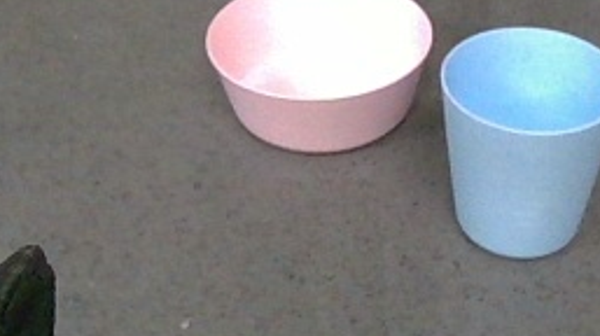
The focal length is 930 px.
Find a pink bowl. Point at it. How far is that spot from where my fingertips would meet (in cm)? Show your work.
Where the fingertips would meet: at (430, 268), depth: about 10.0 cm
Pink bowl: at (318, 54), depth: about 55.4 cm
Forward = object depth - fingertip depth = 55.4 - 10.0 = 45.4 cm
Right of the fingertips: about -3.1 cm
Down from the fingertips: about -2.6 cm
Total distance = sqrt(forward^2 + right^2 + down^2) = sqrt(45.4^2 + (-3.1)^2 + (-2.6)^2) = 45.6 cm
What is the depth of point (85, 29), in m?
0.606
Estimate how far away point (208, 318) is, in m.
0.397
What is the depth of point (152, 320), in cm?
39.7
